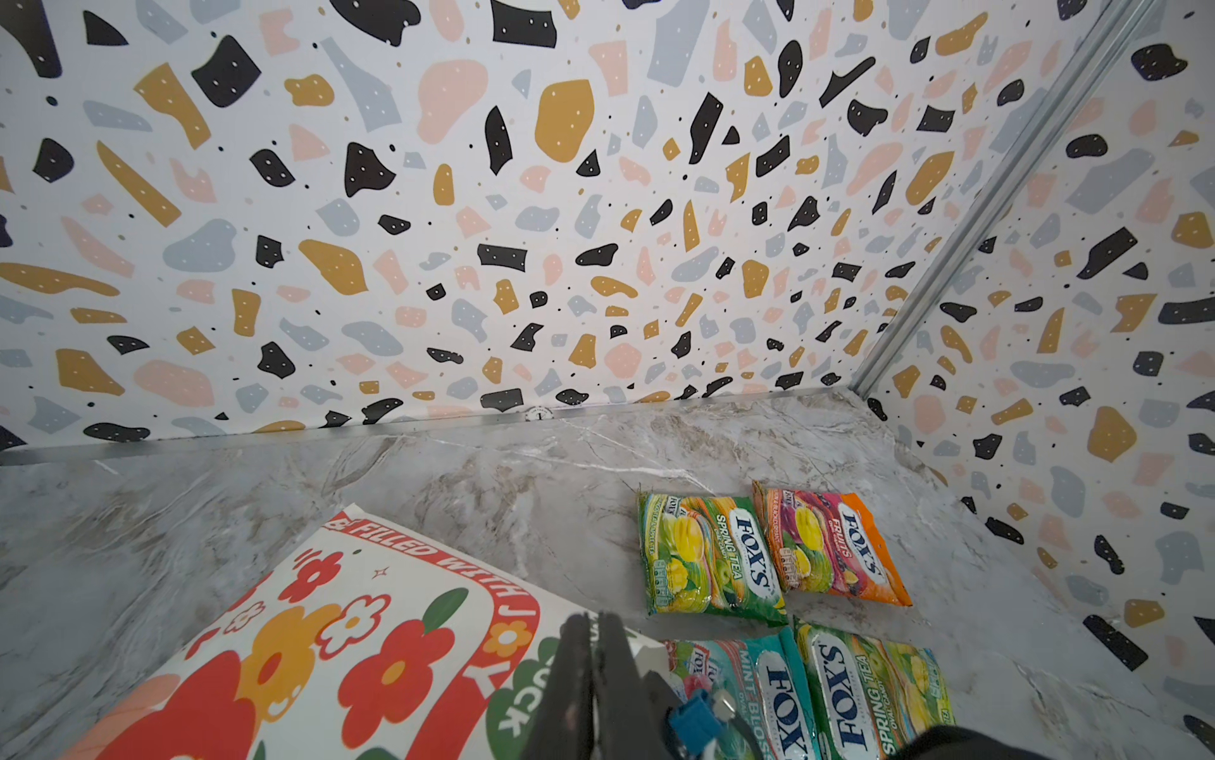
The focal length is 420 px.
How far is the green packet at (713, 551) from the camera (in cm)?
44.2
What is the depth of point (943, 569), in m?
0.529
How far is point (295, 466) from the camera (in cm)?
45.6
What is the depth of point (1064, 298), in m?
0.554
